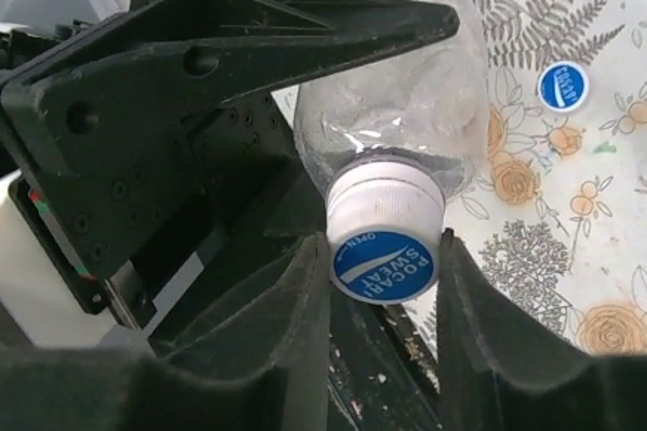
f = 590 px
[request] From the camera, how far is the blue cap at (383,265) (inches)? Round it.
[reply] 6 in
